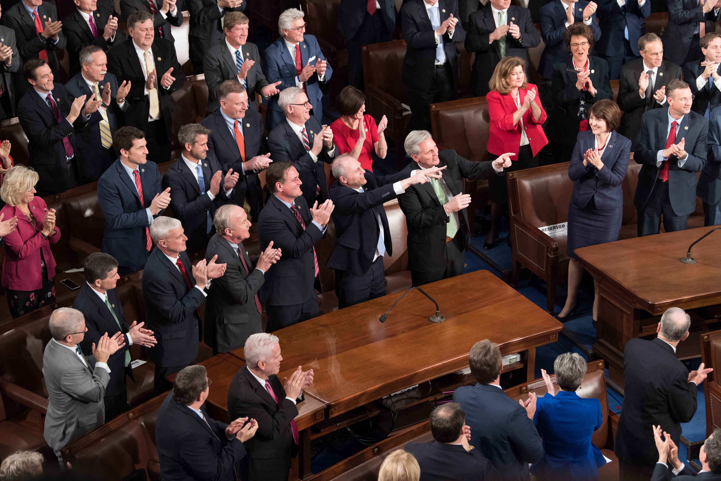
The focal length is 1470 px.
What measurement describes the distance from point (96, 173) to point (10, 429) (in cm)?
363

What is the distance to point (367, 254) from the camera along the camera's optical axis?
880 centimetres

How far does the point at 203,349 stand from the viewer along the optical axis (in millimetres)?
9102

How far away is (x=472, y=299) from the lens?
8.84 m

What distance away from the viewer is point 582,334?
10328 millimetres

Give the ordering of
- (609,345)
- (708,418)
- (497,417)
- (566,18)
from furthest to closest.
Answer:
(566,18)
(609,345)
(708,418)
(497,417)

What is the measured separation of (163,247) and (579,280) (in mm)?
3839

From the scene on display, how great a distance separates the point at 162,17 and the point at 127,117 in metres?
1.72

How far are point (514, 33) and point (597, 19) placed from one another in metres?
2.33

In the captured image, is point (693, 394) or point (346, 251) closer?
point (693, 394)

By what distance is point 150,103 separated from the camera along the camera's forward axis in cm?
1123

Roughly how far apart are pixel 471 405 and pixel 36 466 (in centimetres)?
204

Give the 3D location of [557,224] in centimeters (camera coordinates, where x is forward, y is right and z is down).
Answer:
(1132, 152, -12)

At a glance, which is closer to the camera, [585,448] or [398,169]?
[585,448]

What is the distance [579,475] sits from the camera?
21.3ft

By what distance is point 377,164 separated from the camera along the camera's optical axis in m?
14.2

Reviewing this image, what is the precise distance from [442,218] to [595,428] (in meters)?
2.45

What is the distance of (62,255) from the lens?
10242 mm

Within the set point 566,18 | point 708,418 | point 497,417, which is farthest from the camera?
point 566,18

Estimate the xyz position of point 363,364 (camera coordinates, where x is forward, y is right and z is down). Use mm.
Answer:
(7676, 16, 648)

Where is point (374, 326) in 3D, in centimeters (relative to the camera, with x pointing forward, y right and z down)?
(839, 8, 49)

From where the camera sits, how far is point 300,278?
8.49 meters

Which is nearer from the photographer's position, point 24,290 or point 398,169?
point 24,290
